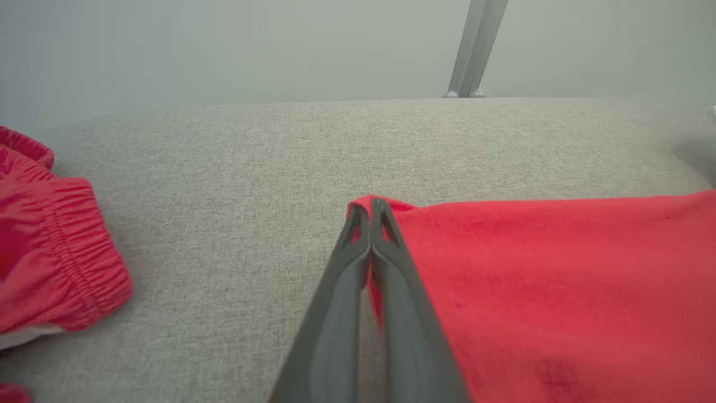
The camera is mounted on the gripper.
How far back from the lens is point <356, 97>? roughly 574 mm
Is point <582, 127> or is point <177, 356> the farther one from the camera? point <582, 127>
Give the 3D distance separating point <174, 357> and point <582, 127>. roughly 340 mm
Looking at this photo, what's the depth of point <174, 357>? roughly 105 mm
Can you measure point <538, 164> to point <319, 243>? roughly 170 mm
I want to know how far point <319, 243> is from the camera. roughly 144 mm
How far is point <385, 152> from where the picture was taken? roughly 204 mm
